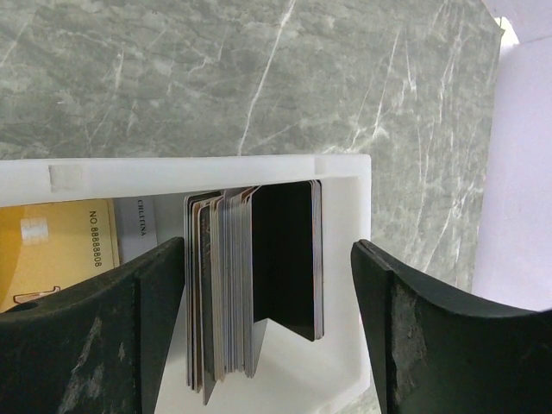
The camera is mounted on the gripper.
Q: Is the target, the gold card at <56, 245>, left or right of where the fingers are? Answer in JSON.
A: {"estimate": "left"}
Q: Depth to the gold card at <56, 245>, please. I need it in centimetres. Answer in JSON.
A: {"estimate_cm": 13.9}
